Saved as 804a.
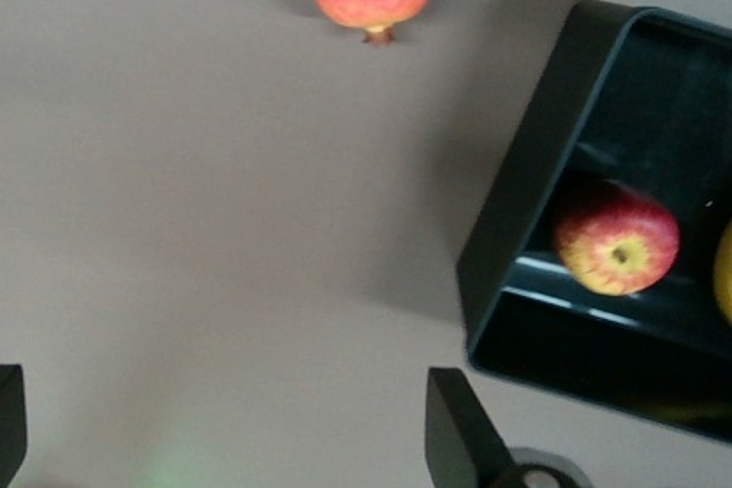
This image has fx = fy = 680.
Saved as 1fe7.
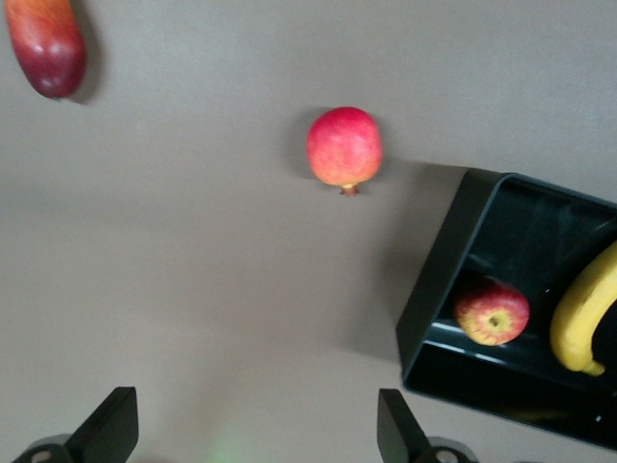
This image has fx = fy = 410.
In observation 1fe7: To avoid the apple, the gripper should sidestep left.
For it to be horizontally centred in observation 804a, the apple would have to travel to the left.
